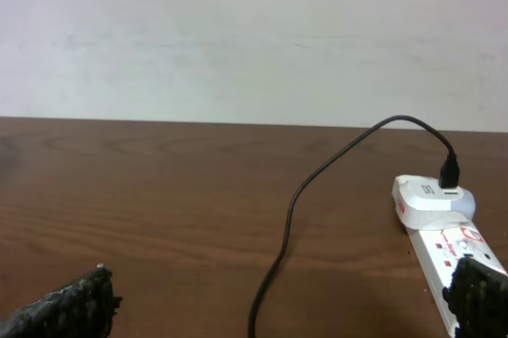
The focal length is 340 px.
Q: What distance is the socket at (452, 243) from the camera at?
A. 102 in B. 25 in C. 12 in D. 50 in
A: C.
Q: Which way is the socket at (452, 243), left or right of the gripper jaws?
A. right B. left
A: A.
